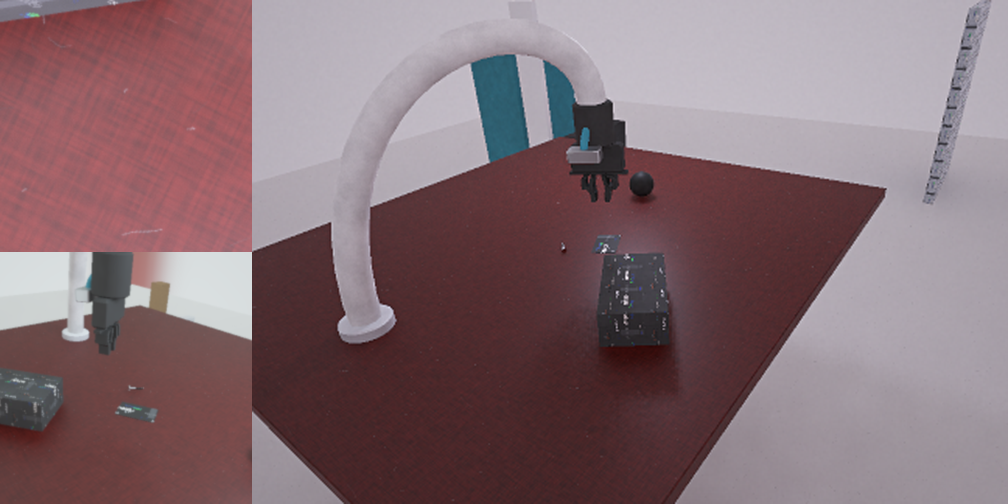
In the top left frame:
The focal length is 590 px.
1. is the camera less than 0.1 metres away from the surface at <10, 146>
no
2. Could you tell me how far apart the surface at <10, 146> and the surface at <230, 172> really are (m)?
about 0.087 metres
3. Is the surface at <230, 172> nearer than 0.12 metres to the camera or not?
no
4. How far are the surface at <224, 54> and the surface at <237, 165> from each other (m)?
about 0.044 metres
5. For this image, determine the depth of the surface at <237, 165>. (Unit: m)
about 0.225 metres
